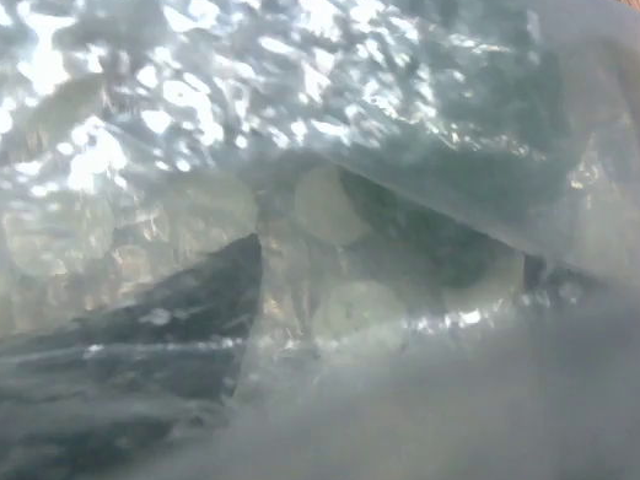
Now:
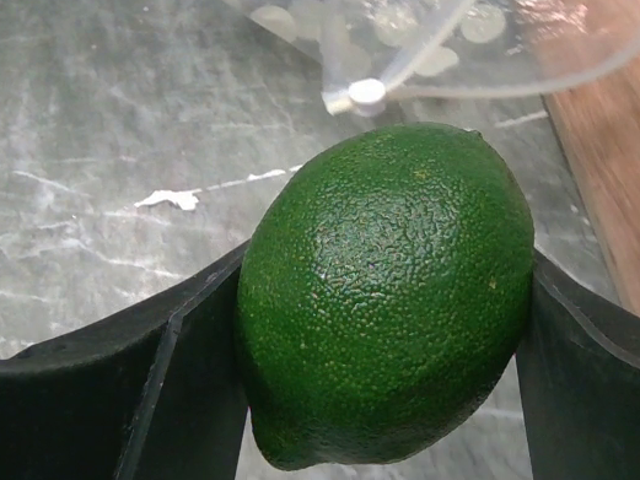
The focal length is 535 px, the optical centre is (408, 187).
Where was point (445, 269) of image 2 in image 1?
moved
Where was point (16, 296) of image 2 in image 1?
out of view
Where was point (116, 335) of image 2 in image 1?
on the gripper
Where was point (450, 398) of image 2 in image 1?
moved
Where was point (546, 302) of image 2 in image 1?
on the gripper
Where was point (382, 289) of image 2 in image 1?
moved
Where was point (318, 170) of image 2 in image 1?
moved
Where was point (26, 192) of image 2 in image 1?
out of view
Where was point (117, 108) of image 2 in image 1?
out of view
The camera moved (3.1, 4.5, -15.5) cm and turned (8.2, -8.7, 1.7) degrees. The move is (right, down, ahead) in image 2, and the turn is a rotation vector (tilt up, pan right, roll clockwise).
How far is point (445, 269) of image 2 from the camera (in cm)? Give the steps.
Match in image 1: it moved, so can't triangulate
Estimated depth ~ 10.0 cm
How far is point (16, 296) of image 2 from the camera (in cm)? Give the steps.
Match in image 1: out of view, so can't triangulate
Estimated depth ~ 29.5 cm
